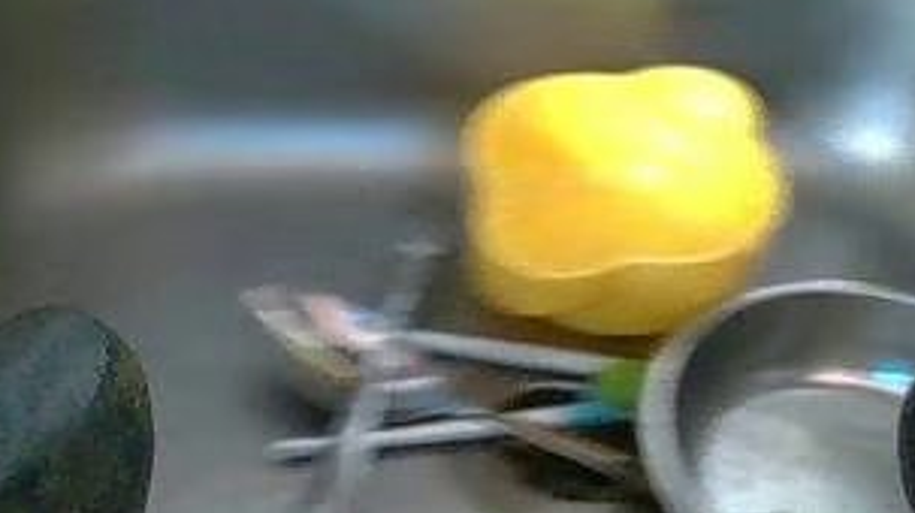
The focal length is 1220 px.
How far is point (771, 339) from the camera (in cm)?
40.2
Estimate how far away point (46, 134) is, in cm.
39.9
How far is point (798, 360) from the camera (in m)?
0.41
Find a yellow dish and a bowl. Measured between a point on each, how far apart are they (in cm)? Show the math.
Yellow dish: at (620, 191), depth: about 40.9 cm
Bowl: at (792, 448), depth: about 38.1 cm
Difference in the image plane: about 9.7 cm
Depth difference = 40.9 - 38.1 = 2.8 cm
Total distance = sqrt(difference in the image plane^2 + depth difference^2) = sqrt(9.7^2 + 2.8^2) = 10.1 cm
